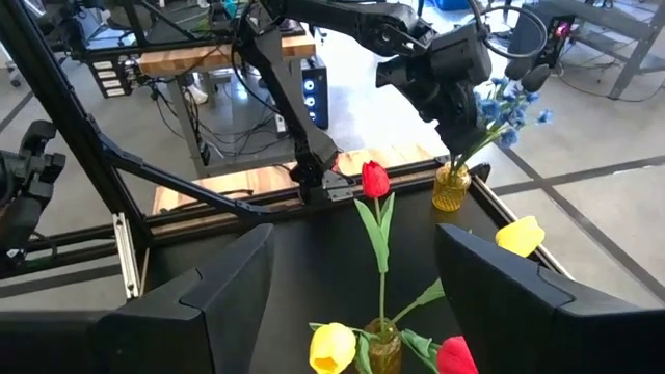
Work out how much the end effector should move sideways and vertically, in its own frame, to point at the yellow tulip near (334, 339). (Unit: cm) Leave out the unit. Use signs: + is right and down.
(-0.8, 13.6)
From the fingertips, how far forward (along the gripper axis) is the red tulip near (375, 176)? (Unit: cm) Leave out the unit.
29.7
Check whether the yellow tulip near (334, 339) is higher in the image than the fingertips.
no
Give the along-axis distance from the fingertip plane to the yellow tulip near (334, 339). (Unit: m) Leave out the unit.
0.093
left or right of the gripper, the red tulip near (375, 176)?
right
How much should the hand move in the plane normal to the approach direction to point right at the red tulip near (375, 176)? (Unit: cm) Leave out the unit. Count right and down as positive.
(4.4, 8.1)
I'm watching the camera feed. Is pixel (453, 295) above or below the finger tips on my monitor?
below
